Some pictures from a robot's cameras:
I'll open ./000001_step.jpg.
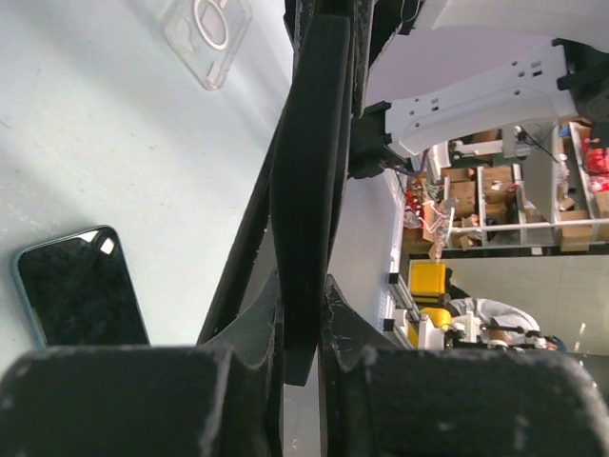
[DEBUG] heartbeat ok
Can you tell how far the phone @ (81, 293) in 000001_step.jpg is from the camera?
0.254 meters
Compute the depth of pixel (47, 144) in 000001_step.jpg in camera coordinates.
0.247 meters
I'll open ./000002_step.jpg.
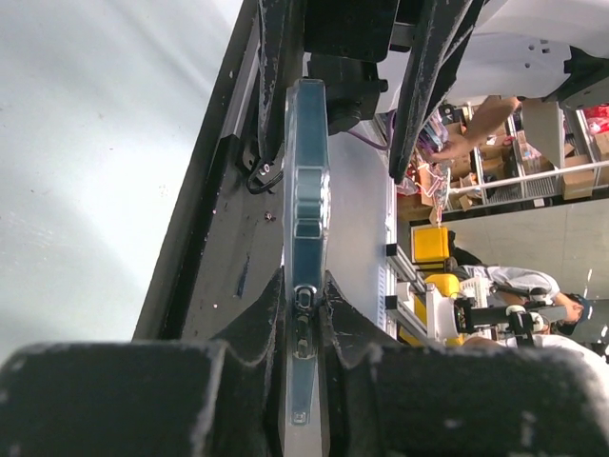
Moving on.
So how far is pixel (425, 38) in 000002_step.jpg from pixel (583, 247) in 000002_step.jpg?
5.150 meters
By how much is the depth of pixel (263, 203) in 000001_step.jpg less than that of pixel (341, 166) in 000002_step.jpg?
0.193 meters
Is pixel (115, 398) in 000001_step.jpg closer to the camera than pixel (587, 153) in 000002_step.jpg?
Yes
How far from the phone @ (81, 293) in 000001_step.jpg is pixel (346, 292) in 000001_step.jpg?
0.499 meters
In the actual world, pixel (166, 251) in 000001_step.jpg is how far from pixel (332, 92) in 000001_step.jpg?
0.287 meters
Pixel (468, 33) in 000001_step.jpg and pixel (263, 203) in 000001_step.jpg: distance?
0.489 meters
